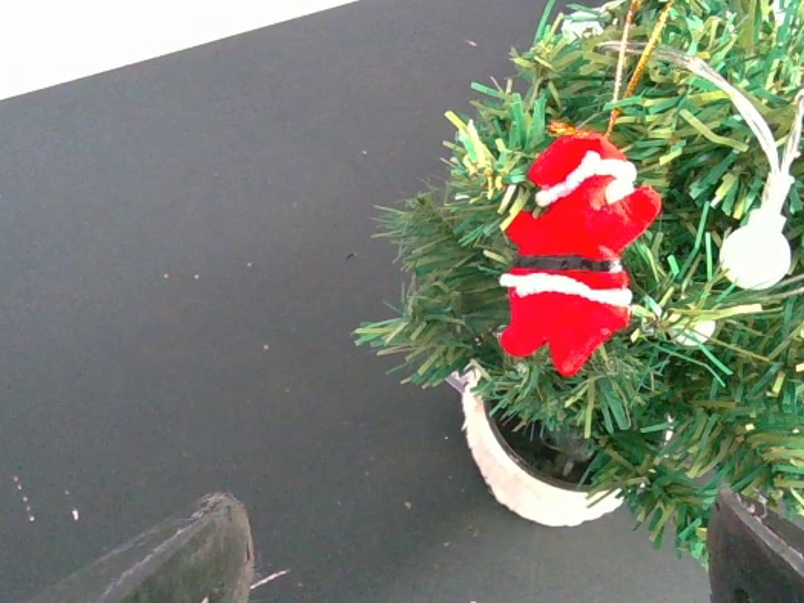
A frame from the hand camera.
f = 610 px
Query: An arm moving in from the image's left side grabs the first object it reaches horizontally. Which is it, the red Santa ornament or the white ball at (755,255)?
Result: the red Santa ornament
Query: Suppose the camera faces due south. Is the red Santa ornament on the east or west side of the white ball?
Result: east
